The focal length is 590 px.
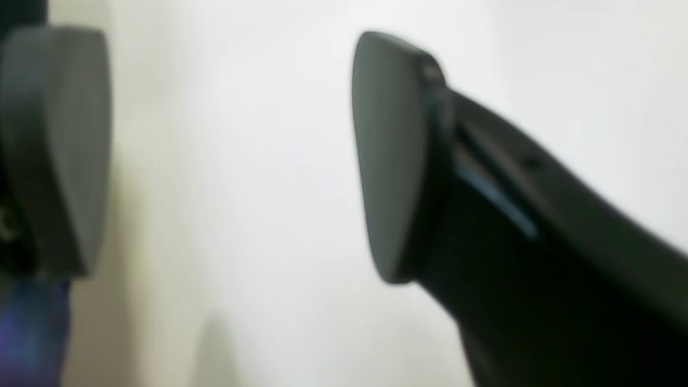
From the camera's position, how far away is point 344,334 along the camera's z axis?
188 millimetres

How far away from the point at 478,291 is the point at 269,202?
0.11 m

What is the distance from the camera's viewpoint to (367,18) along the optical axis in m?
0.21

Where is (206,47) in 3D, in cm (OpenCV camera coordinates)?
(-4.7, -5.0, 19.4)

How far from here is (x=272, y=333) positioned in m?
0.18

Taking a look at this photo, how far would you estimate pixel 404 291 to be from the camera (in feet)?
0.64

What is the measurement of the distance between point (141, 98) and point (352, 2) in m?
0.08

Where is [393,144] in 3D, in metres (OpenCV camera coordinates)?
(0.007, -0.008, 0.096)

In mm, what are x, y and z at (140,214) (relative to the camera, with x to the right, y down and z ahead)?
(-63, 7, 179)

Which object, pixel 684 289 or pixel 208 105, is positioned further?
pixel 208 105

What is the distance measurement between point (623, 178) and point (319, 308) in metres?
0.12

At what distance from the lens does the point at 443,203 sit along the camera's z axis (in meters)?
0.09

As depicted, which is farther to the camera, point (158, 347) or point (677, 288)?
point (158, 347)

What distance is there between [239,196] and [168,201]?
0.074 feet

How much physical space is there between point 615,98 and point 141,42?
16.8 cm

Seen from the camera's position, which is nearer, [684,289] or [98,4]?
[684,289]

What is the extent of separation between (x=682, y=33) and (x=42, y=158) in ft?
0.79

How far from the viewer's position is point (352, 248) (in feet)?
0.64

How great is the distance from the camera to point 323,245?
19.2 cm

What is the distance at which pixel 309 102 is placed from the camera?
19.9cm

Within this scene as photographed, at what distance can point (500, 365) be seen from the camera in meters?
0.08
